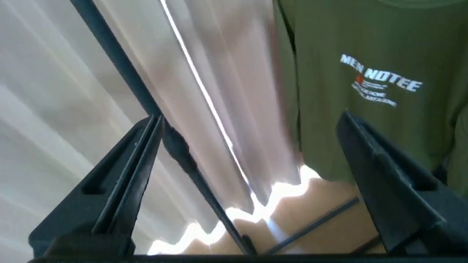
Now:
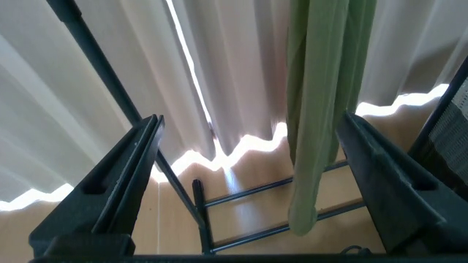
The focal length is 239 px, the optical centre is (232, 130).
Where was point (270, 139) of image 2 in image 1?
[299, 183]
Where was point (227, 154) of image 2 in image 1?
[264, 204]
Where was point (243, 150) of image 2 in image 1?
[278, 198]
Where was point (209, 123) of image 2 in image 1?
[248, 184]
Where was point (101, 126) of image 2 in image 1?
[162, 210]
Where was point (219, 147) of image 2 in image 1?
[256, 199]
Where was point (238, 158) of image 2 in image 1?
[275, 207]
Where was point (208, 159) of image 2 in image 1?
[249, 213]
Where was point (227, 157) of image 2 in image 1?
[264, 207]
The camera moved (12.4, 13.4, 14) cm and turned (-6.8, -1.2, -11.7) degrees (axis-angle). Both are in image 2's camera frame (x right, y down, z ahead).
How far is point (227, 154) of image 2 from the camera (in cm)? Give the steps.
Same point in image 1: (264, 204)
Lens distortion: small
Corrected for the turn = (264, 204) rotated by (6.8, 1.2, 11.7) degrees = (256, 179)
Disparity in x = 256 - 227 = 29 px
Pixels from centre = 256 - 232 = 24 px
Depth = (focal length * move right - pixels from centre * move ahead) / disparity = (239 * 12.4 - 24 * 14) / 29 = (2963.6 - 336) / 29 = 2627.6 / 29 = 90.6 cm
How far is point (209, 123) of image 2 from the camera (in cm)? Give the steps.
Same point in image 1: (248, 184)
Lens distortion: small
Corrected for the turn = (248, 184) rotated by (6.8, 1.2, 11.7) degrees = (244, 158)
Disparity in x = 244 - 209 = 35 px
Pixels from centre = 244 - 232 = 12 px
Depth = (focal length * move right - pixels from centre * move ahead) / disparity = (239 * 12.4 - 12 * 14) / 35 = (2963.6 - 168) / 35 = 2795.6 / 35 = 79.9 cm
